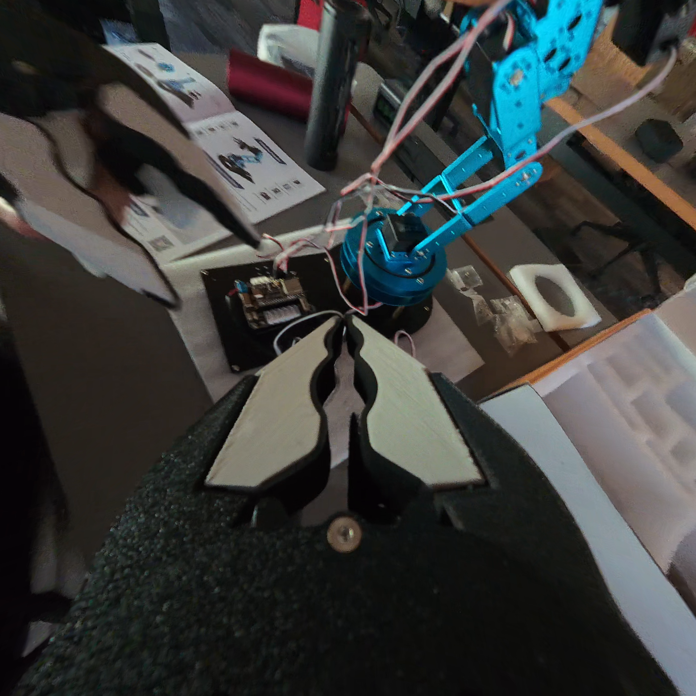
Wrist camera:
Give me the depth of the spot at column 433, row 443.
Options: 2.9 inches | 5.9 inches | 12.0 inches
2.9 inches
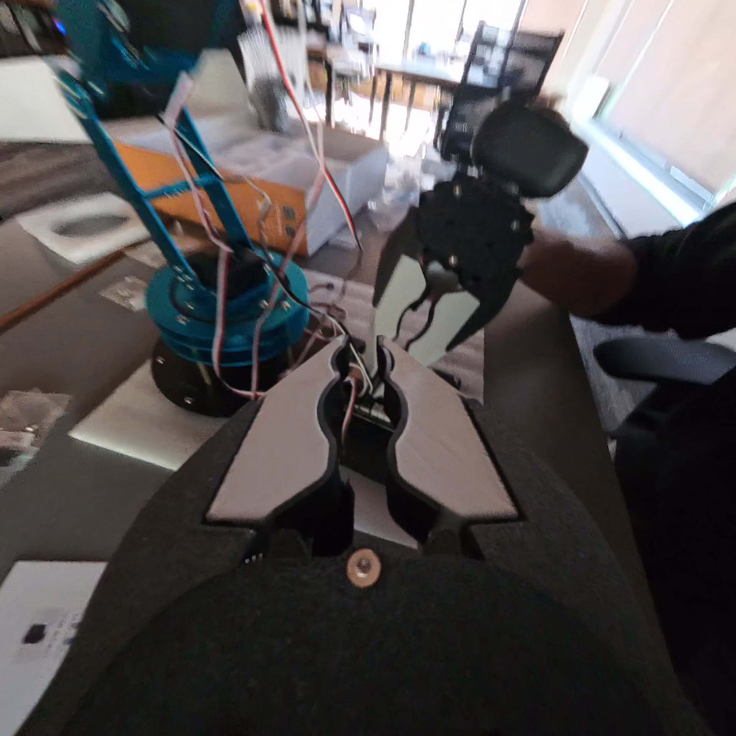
Give me the depth of the spot at column 187, row 472.
Options: 0.3 inches | 0.7 inches | 1.4 inches | 2.8 inches
2.8 inches
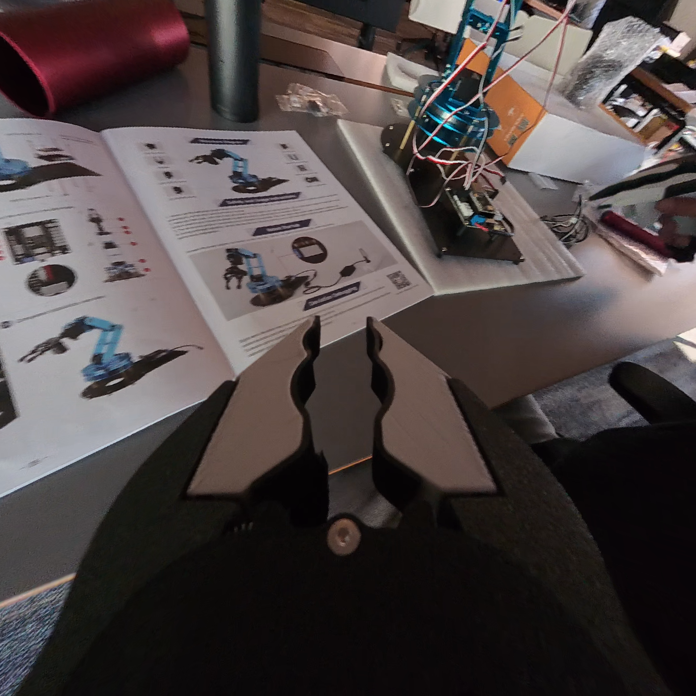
Give me the depth of the spot at column 486, row 278.
Options: 8.2 inches | 13.3 inches
13.3 inches
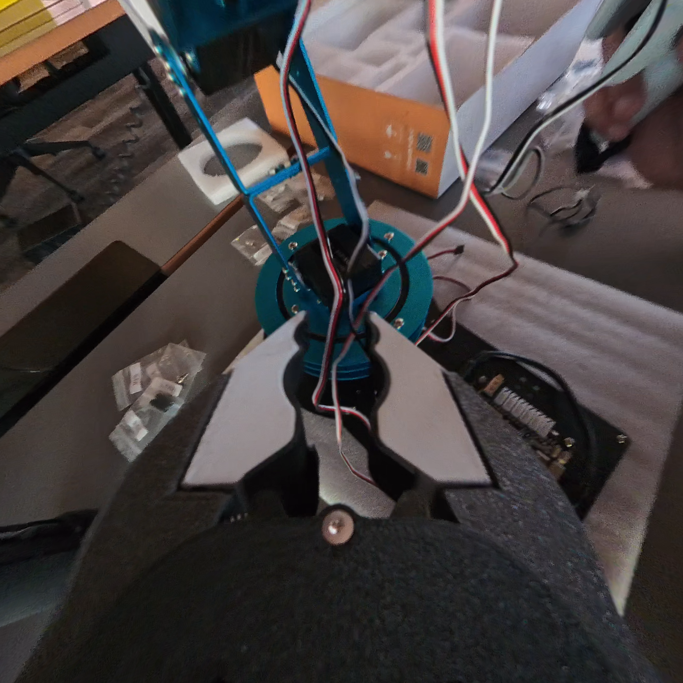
Give me the depth of the spot at column 498, row 466.
Options: 2.6 inches | 0.3 inches | 1.2 inches | 0.6 inches
2.6 inches
